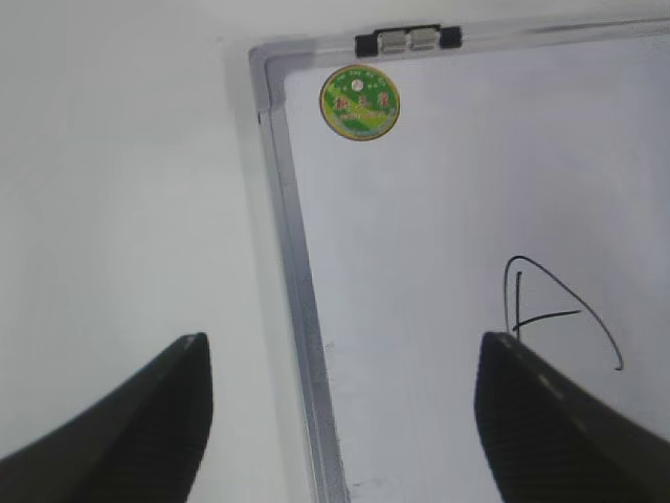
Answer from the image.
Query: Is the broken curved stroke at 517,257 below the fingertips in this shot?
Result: No.
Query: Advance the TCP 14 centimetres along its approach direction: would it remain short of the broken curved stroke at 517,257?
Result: yes
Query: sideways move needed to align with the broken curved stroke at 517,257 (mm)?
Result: 116 millimetres to the right.
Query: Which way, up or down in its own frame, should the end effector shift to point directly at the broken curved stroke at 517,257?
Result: Down.
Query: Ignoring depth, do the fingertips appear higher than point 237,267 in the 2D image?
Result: No.
